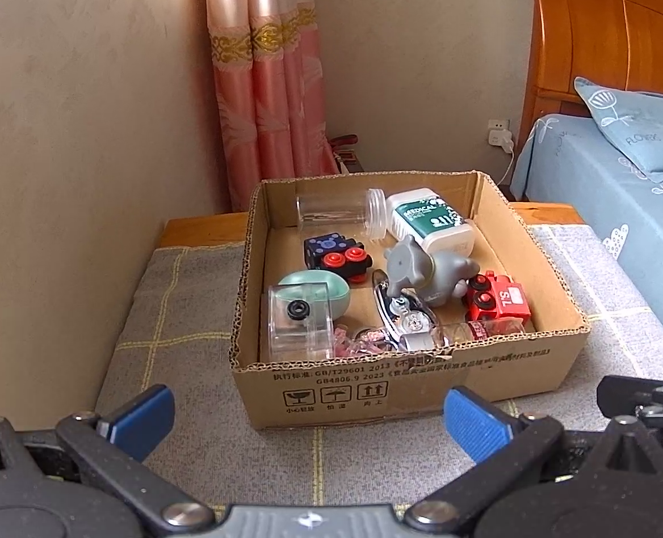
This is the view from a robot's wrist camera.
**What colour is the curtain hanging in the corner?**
The curtain is pink with a gold patterned band.

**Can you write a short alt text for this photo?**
A robot gripper faces an open box of toys, clear containers and other small items beside a bed.

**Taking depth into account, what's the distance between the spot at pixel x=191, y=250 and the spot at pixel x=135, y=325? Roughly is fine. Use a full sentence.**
The direct distance between the spot at pixel x=191, y=250 and the spot at pixel x=135, y=325 works out to 0.12m.

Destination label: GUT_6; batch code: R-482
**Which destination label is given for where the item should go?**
The destination label is GUT_6.

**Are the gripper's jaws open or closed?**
The gripper is open, with its two jaws held well apart.

